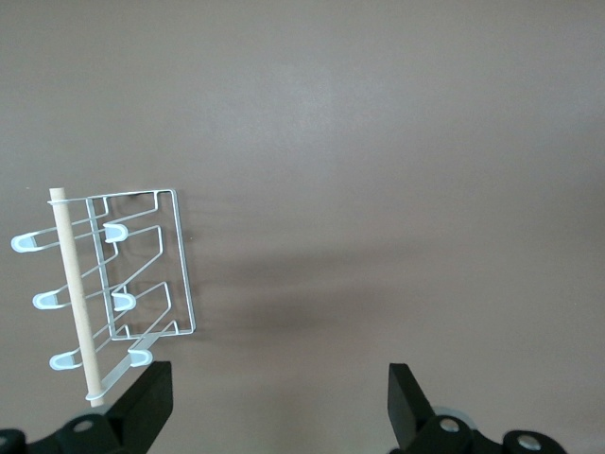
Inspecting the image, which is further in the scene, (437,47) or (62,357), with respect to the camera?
(437,47)

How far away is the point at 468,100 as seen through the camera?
0.524 metres

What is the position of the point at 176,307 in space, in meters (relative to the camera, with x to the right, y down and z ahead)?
(-0.203, 0.120, 0.573)

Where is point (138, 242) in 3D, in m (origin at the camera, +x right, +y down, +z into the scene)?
(-0.255, 0.017, 0.557)

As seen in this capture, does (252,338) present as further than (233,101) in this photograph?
Yes

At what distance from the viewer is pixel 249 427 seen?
0.609 m

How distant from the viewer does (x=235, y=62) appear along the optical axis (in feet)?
1.689

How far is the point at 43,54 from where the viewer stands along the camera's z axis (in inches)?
20.15

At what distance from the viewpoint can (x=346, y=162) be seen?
53.8cm

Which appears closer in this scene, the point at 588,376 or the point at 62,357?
the point at 62,357

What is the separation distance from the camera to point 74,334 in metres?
0.580

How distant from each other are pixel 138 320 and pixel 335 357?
318 mm

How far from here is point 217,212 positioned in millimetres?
550

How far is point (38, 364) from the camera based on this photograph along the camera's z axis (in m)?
0.590

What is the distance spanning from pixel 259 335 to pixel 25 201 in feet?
1.340

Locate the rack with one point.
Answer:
(119, 283)

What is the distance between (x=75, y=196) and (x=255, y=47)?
1.132 feet

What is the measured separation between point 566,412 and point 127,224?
0.775 m
